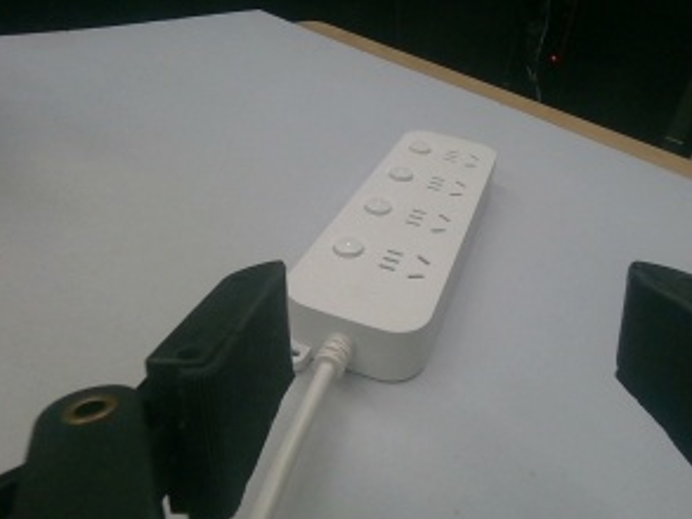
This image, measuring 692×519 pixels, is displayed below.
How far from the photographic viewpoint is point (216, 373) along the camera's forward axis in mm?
69

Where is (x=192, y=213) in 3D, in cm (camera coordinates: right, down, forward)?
(-9.3, -2.8, 32.5)

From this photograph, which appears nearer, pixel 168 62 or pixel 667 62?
pixel 168 62

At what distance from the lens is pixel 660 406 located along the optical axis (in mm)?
82

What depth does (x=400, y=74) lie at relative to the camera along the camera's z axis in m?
0.579

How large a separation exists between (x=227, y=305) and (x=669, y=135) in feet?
6.566

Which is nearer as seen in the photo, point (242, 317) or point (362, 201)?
point (242, 317)

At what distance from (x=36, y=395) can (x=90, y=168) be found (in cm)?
19.0

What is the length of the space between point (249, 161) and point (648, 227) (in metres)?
0.293

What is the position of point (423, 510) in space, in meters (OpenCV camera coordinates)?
(0.028, 0.091, 0.182)

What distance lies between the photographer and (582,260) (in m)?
0.312

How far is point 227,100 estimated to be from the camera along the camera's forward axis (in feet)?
1.565

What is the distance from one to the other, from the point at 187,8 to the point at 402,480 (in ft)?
2.405

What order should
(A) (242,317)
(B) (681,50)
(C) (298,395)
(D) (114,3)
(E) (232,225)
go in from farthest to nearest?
(B) (681,50)
(D) (114,3)
(E) (232,225)
(C) (298,395)
(A) (242,317)

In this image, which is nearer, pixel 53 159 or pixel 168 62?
pixel 53 159

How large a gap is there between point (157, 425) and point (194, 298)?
0.201 meters

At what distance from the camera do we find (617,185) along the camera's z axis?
0.397m

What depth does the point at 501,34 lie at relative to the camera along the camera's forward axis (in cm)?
199.5

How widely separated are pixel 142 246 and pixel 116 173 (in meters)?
0.089

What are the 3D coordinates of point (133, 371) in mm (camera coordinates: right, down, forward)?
(-89, 48, 226)

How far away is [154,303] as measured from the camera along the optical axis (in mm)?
260

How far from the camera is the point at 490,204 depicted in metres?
0.358

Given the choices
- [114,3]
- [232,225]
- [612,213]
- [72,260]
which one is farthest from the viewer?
[114,3]
